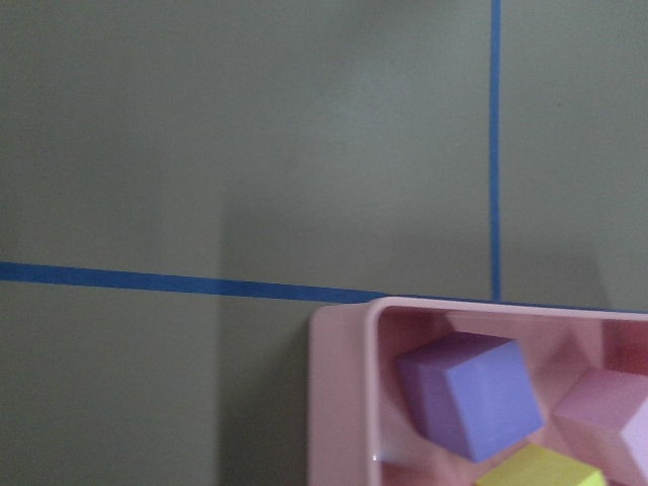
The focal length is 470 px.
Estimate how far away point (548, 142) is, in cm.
40.8
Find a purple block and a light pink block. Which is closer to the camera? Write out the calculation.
Purple block: pixel (467, 384), depth ≈ 29.1 cm
Light pink block: pixel (601, 415), depth ≈ 35.8 cm
Comparison: 29.1 < 35.8
Answer: purple block
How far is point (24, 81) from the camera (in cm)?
26.3
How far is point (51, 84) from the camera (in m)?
0.268
